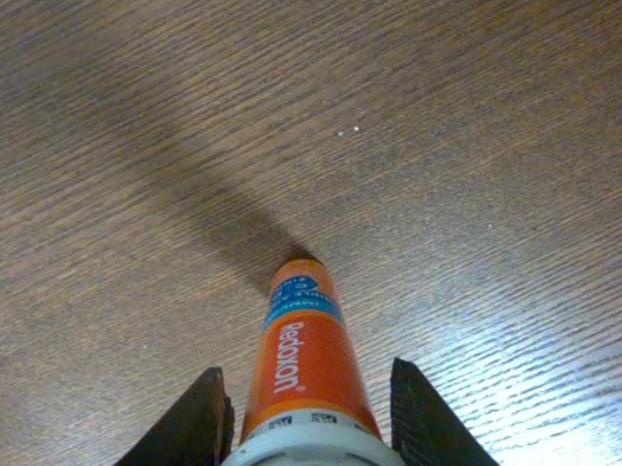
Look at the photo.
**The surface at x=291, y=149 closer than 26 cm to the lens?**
Yes

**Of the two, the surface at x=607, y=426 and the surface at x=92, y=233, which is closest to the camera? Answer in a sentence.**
Looking at the surface at x=607, y=426 and the surface at x=92, y=233, what sits nearer the lens is the surface at x=92, y=233.

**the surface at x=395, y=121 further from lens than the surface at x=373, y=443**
Yes

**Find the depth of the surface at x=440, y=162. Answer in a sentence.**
The surface at x=440, y=162 lies at roughly 19.3 cm from the camera.

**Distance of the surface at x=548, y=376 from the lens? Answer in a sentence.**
The surface at x=548, y=376 appears at a camera distance of 21.2 cm.

